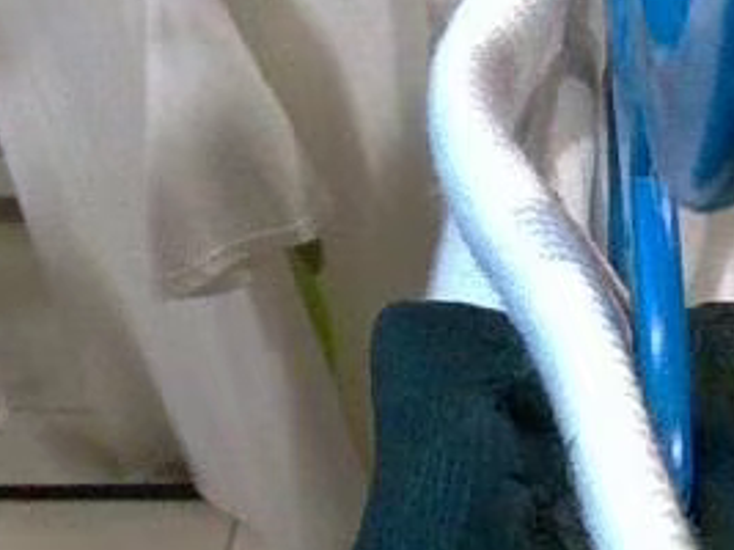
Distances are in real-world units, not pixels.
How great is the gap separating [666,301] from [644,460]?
0.047ft

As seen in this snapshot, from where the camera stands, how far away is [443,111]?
8.2 cm

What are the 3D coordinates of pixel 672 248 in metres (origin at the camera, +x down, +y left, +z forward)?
(-0.002, -0.022, 0.079)

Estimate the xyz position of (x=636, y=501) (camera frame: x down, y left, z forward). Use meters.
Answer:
(0.013, -0.016, 0.063)

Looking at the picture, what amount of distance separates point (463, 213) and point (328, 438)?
0.743 meters

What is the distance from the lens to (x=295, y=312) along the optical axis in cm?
74.7

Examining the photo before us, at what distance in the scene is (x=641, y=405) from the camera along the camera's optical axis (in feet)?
0.222

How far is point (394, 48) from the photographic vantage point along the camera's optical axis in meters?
0.631

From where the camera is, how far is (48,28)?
2.417 feet

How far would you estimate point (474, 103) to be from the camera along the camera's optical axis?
0.260ft

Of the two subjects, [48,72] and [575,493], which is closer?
[575,493]

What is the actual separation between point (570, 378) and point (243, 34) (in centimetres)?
55.8

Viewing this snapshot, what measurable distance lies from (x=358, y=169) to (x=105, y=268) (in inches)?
11.20

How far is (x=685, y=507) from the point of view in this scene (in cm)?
6.6

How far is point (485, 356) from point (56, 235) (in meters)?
0.832

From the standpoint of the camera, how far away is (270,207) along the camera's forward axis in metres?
0.654

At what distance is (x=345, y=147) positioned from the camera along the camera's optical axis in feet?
2.184

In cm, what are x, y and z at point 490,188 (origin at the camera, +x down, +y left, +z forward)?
(-0.6, -0.9, 7.6)
